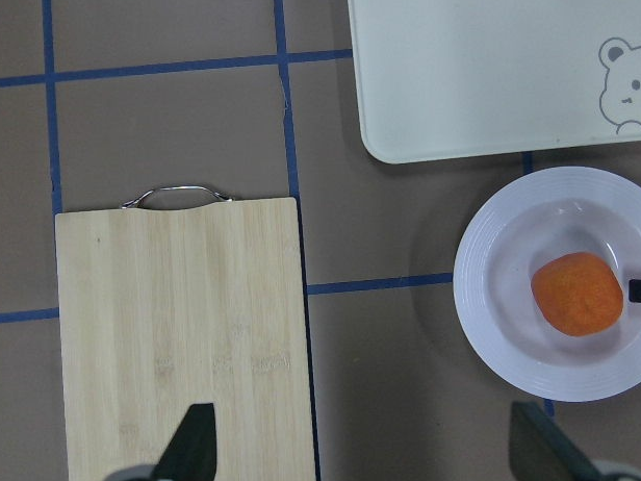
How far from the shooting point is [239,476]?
1.558ft

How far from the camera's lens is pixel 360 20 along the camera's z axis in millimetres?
499

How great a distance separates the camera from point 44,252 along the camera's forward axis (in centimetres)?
49.3

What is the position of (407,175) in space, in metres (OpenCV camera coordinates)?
(0.090, -0.067, 0.499)

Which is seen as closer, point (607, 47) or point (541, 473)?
point (541, 473)

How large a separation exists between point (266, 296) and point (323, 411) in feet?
0.433

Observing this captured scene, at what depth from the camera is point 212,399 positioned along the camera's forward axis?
47.6 centimetres

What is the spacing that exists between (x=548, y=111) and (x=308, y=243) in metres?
0.283

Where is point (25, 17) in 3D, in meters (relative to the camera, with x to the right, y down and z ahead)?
(-0.307, -0.232, 0.501)

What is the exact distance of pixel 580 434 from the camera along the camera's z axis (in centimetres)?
49.2

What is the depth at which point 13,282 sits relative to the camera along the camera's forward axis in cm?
49.2

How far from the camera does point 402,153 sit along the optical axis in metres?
0.495

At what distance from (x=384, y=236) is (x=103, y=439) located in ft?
1.131

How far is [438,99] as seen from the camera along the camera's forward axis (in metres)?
0.498

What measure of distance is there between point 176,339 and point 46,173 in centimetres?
21.9

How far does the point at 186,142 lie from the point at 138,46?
0.367 feet

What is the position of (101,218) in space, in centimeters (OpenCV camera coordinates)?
(-21.8, -2.2, 48.0)

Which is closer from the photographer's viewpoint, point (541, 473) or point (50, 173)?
point (541, 473)

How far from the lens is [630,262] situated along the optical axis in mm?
482

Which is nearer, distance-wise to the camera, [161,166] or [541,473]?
[541,473]

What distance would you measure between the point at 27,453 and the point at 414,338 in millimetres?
410
